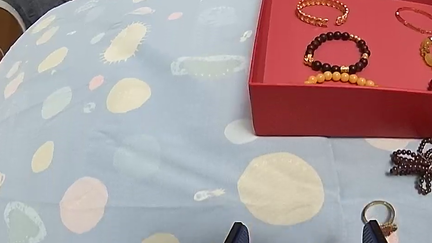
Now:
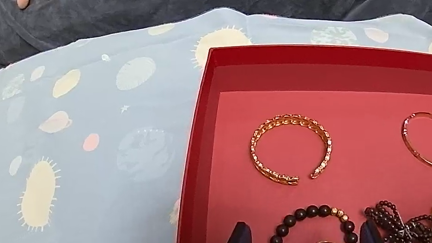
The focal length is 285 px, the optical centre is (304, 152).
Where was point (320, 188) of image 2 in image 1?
[342, 29]
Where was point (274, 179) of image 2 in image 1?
[312, 23]
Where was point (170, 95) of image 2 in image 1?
out of view
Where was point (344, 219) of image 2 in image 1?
[358, 39]
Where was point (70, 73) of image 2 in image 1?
out of view
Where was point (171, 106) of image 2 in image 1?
out of view
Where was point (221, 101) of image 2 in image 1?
out of view
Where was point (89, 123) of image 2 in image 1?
[173, 8]
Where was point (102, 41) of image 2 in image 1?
out of view
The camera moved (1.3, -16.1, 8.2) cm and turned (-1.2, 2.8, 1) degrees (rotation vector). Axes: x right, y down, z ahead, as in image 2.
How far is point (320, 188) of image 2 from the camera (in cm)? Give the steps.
Match in image 1: (342, 29)
Lens distortion: too large to triangulate
Depth: about 19.5 cm
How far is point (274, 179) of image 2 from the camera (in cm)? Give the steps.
Match in image 1: (312, 23)
Lens distortion: too large to triangulate
Depth: about 19.2 cm
